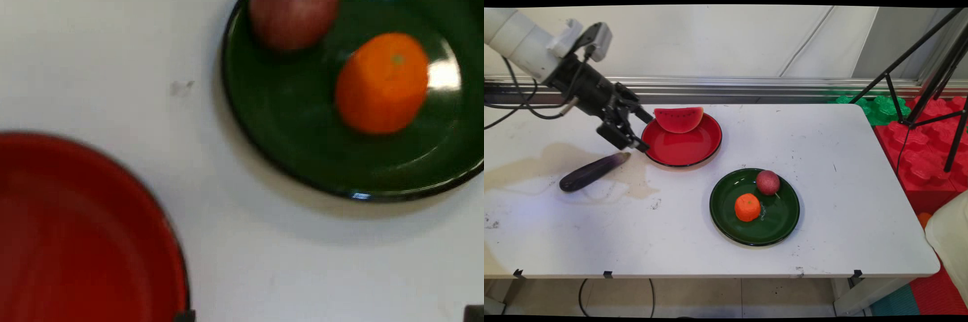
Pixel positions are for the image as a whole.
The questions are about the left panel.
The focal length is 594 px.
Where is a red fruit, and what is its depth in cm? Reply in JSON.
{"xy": [292, 14], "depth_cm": 43.1}
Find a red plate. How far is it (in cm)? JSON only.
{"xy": [49, 291], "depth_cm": 41.1}
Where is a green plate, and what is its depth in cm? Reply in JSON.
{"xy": [297, 134], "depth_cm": 45.2}
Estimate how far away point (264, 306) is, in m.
0.410
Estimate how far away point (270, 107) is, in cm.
46.0
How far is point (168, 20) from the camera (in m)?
0.492
